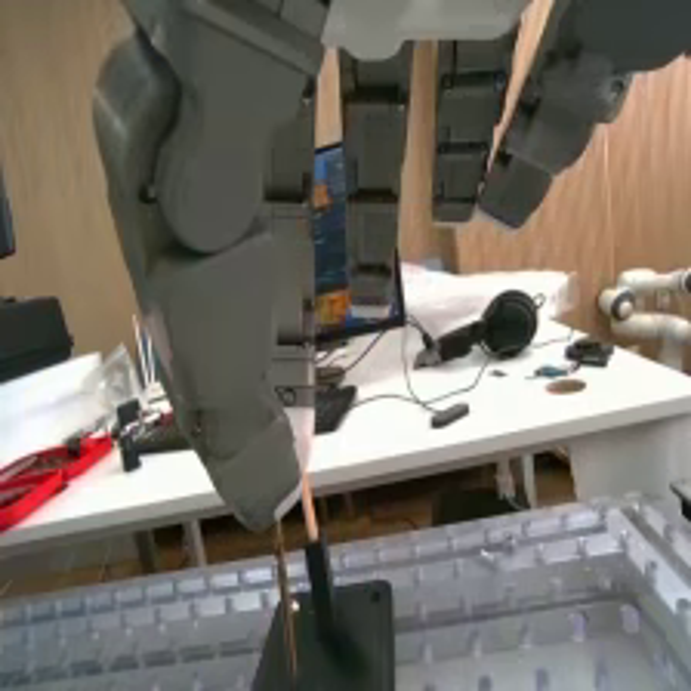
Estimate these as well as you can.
Looking at the spot at pixel x=581, y=220 and the black block @ x=359, y=640, the camera sits closer to the black block @ x=359, y=640.
Looking at the spot at pixel x=87, y=279 and the spot at pixel x=421, y=424, the camera sits closer to the spot at pixel x=421, y=424.
Looking at the spot at pixel x=177, y=498 and the spot at pixel x=584, y=285, the camera sits closer to the spot at pixel x=177, y=498.
Looking at the spot at pixel x=550, y=661 and the spot at pixel x=649, y=140, the camera sits closer to the spot at pixel x=550, y=661.
The black block @ x=359, y=640 and the spot at pixel x=584, y=285 sit about 2.55 m from each other.
The spot at pixel x=550, y=661 lies at a distance from the spot at pixel x=87, y=279 of about 3.21 m.
The 3D distance between the spot at pixel x=649, y=140 and the spot at pixel x=421, y=424 comes to 2.58 m.
Between the spot at pixel x=177, y=498 and the spot at pixel x=581, y=220, the distance is 2.42 m.
